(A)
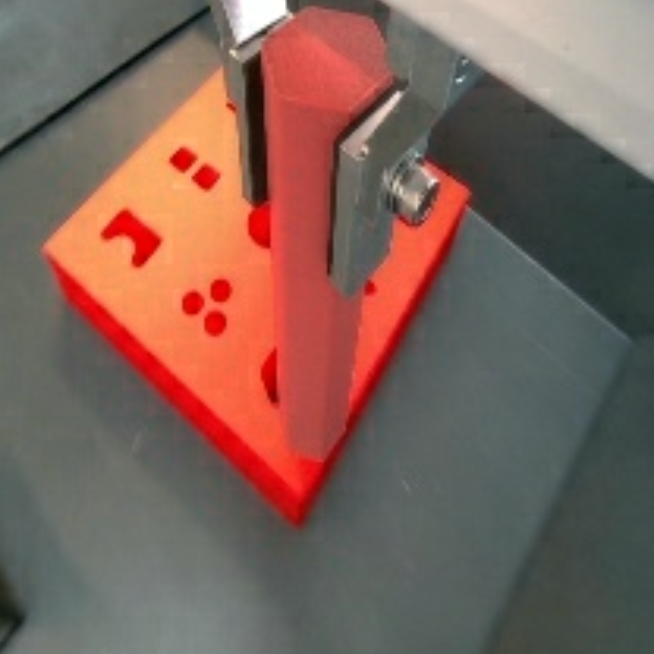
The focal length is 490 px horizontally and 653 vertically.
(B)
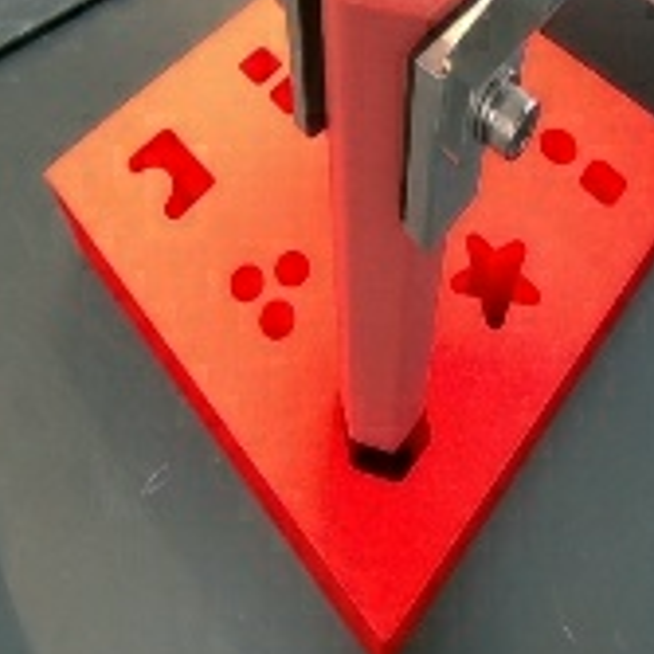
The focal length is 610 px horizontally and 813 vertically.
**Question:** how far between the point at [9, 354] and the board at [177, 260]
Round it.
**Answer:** 11 centimetres.

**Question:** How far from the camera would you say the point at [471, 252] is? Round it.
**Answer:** 27 centimetres.

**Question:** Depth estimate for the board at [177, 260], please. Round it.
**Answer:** 27 centimetres.

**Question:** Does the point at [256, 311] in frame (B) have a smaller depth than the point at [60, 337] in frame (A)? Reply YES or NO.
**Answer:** YES.

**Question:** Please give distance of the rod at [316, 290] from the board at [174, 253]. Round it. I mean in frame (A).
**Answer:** 21 centimetres.

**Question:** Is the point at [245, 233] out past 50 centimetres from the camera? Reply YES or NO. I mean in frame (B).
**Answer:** NO.

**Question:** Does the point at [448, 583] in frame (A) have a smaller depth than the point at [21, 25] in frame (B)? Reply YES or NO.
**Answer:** YES.

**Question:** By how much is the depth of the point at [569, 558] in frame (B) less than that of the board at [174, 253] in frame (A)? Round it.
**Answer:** 8 centimetres.

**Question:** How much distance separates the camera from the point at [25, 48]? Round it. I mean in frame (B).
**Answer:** 41 centimetres.

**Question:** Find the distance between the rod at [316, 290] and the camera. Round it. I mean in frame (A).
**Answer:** 16 centimetres.

